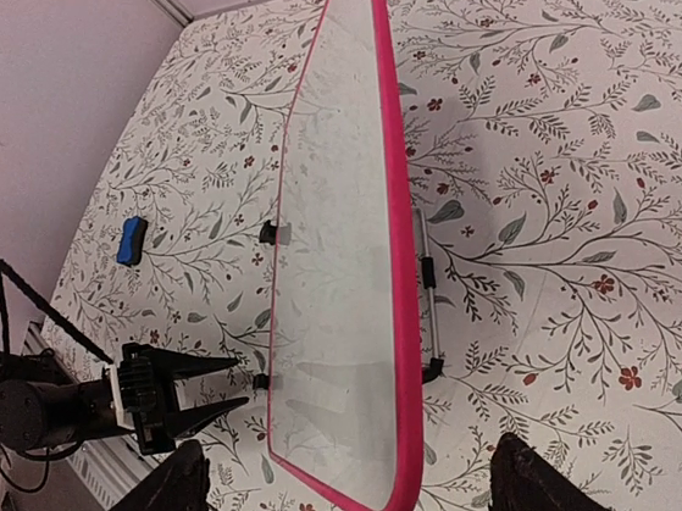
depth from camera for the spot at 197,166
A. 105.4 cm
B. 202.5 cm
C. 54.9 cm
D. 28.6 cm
C

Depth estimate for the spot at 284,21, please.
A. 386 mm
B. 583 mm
B

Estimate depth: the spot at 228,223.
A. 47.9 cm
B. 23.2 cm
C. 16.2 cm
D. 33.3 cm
A

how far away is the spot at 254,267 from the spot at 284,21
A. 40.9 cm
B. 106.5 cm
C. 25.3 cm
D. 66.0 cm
A

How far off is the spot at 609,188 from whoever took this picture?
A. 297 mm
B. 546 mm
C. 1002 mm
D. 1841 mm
A

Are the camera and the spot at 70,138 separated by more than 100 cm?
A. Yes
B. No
B

